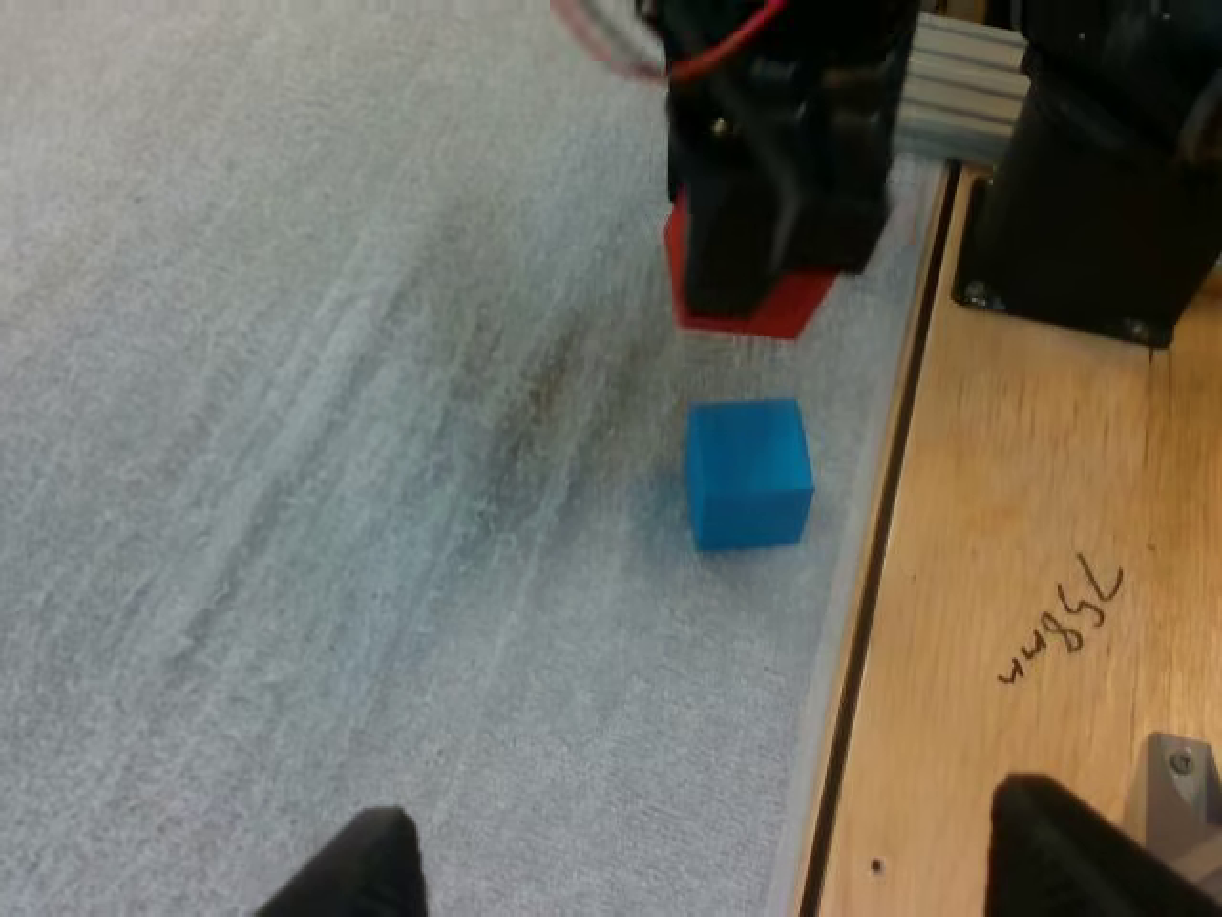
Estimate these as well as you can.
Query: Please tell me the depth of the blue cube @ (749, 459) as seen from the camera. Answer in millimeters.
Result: The depth is 414 mm.
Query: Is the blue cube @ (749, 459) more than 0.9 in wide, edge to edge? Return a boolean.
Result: True
